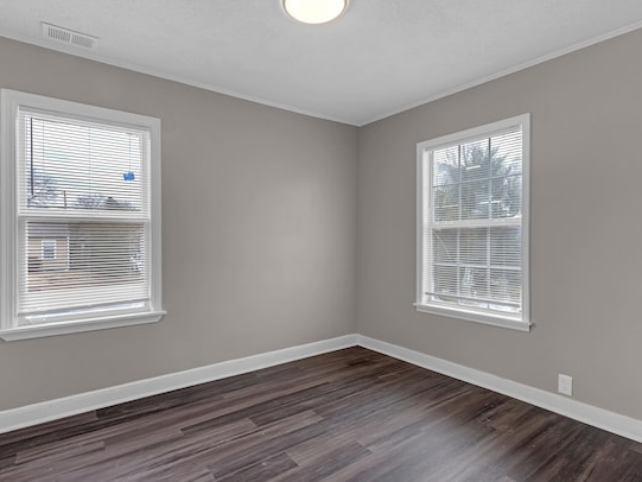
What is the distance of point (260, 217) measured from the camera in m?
3.71

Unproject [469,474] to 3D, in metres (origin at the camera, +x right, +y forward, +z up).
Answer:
(0.82, 2.08, -1.29)

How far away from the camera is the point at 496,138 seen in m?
3.23

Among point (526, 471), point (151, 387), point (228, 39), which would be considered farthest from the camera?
point (151, 387)

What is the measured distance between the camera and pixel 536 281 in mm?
2921

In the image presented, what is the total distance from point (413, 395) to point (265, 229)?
202cm

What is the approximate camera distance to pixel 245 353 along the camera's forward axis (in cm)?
362

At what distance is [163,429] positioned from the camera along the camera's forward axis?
8.32 ft

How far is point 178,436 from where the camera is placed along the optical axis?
8.04 ft

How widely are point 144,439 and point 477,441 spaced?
2133mm

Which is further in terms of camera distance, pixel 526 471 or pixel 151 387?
pixel 151 387

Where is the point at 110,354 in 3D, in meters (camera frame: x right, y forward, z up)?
(-1.63, 2.89, -0.88)

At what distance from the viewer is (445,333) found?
3.58 metres

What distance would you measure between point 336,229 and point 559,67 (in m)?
2.51

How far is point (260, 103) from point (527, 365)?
330 cm

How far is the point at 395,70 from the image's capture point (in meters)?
3.08

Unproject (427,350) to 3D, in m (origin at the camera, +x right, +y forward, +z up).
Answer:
(1.06, 3.75, -1.09)

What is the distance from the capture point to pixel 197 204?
330 centimetres

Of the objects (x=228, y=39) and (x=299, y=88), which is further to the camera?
(x=299, y=88)

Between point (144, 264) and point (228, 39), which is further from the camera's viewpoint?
point (144, 264)

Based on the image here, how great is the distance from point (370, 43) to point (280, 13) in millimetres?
690

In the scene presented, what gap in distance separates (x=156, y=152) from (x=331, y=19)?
1750 millimetres

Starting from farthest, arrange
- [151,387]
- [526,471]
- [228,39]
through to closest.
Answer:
[151,387], [228,39], [526,471]
